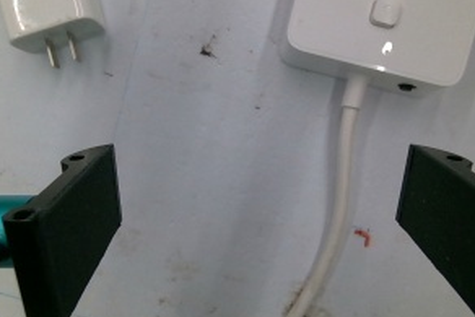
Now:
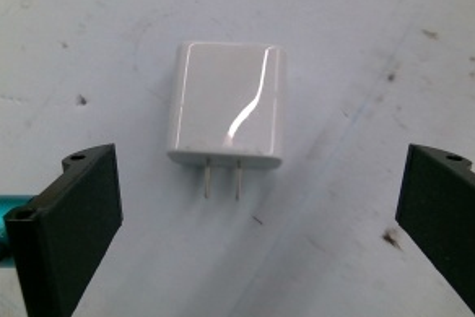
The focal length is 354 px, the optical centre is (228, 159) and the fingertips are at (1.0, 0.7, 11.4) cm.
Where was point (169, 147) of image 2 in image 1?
[10, 38]
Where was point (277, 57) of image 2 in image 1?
out of view
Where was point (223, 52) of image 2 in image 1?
out of view
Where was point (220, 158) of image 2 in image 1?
[52, 35]
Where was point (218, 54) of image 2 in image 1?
out of view
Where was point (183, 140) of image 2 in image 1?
[15, 29]
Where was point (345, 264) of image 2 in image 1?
[178, 81]
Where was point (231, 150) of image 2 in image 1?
[49, 23]
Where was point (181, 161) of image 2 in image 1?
[31, 50]
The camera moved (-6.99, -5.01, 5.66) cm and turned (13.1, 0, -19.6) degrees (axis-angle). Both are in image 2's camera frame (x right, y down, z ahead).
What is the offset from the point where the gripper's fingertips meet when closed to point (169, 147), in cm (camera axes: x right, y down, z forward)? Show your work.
In image 1: (10, 38)
Lens distortion: small
Corrected for the turn = (10, 38) rotated by (-13.1, 0, 19.6) degrees = (61, 61)
Parallax in x = 61 − 169 = -108 px
Pixels from centre = 61 − 228 = -167 px
Depth = (focal length × move right − pixels from centre × move ahead) ÷ parallax = (354 × (-6.99) − (-167) × 5.66) ÷ (-108) = (-2474.46 − (-945.22)) ÷ (-108) = -1529.24 ÷ (-108) = 14.2 cm
Right of the camera = (x − centre x) × depth ÷ focal length = (169 − 228) × 14.2 ÷ 354 = -2.4 cm
Down from the camera = (y − centre y) × depth ÷ focal length = (147 − 159) × 14.2 ÷ 354 = -0.5 cm
Offset = (right, down, depth) − fingertips = (-2.4, -0.5, 14.2) − (1.0, 0.7, 11.4) = (-3.4, -1.2, 2.8) cm
Between the fingers? no
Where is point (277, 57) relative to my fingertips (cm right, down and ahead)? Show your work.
In image 1: out of view, so can't triangulate
Depth ≈ 14.4 cm
Right of the camera = (x − centre x) × depth ÷ focal length = (277 − 228) × 14.4 ÷ 354 = 2.0 cm
Down from the camera = (y − centre y) × depth ÷ focal length = (57 − 159) × 14.4 ÷ 354 = -4.1 cm
Offset = (right, down, depth) − fingertips = (2.0, -4.1, 14.4) − (1.0, 0.7, 11.4) = (1.0, -4.8, 3.0) cm
Between the fingers? no
